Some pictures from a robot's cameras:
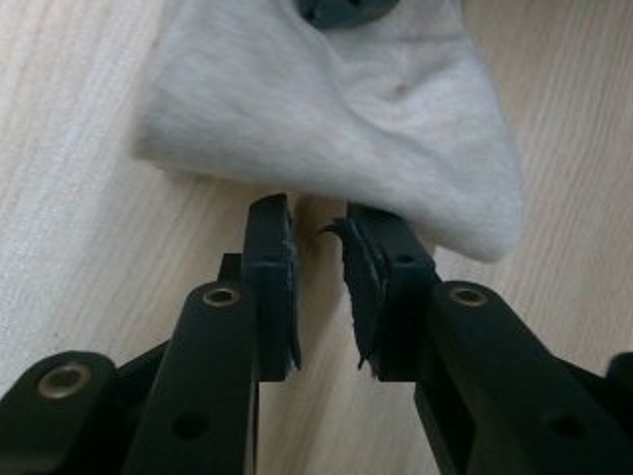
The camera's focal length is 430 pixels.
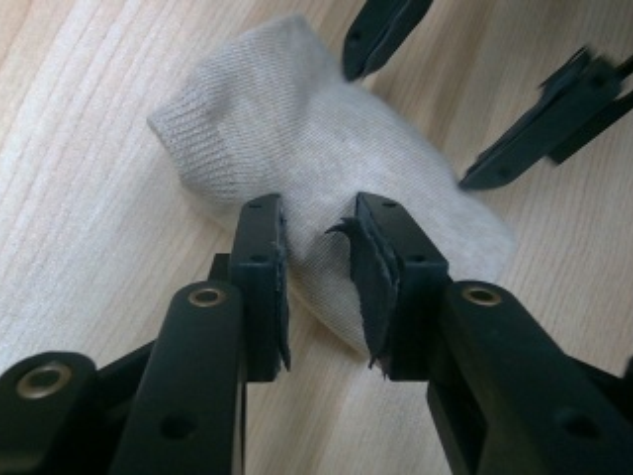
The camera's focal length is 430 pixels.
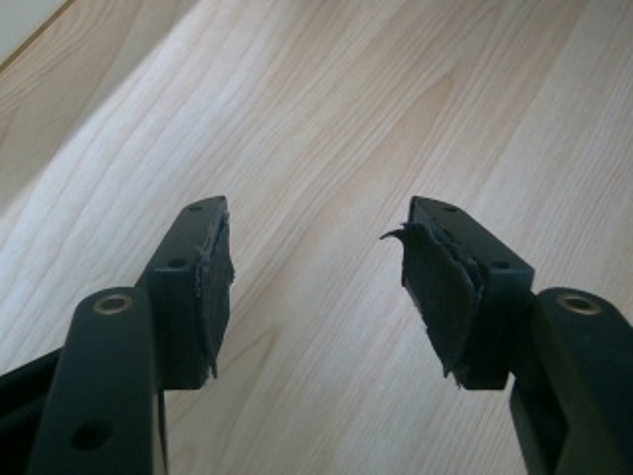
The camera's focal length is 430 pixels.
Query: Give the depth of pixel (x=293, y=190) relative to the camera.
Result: That's 6.9 inches.
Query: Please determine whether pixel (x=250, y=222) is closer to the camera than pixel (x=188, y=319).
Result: no
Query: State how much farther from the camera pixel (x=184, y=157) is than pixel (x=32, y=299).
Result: By about 1.0 inches.
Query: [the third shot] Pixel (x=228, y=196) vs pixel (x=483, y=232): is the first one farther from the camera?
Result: yes
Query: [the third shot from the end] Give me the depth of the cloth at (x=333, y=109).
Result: Somewhere near 3.0 inches.
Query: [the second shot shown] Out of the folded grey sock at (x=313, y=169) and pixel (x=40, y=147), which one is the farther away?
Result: Pixel (x=40, y=147), by depth.
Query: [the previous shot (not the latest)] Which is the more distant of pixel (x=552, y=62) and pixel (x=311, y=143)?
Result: Looks like pixel (x=552, y=62).
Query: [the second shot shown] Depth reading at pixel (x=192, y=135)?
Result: The camera is 3.2 inches from pixel (x=192, y=135).
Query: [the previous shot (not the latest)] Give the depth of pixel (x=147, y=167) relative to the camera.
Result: 5.0 inches or so.
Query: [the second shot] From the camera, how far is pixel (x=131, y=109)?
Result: That's 5.1 inches.
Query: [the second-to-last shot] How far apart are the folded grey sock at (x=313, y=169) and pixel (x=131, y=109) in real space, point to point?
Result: roughly 2.9 inches
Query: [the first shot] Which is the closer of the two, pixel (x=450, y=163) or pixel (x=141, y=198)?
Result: Closer: pixel (x=450, y=163)
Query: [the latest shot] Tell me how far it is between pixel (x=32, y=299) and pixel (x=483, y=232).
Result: Around 5.9 inches, point to point.
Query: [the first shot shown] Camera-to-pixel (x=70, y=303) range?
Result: Approximately 4.1 inches.
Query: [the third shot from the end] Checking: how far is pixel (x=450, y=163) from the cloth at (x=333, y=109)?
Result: Best guess: 1.1 inches.
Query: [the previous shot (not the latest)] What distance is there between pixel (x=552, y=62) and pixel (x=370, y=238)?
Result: Close to 4.6 inches.
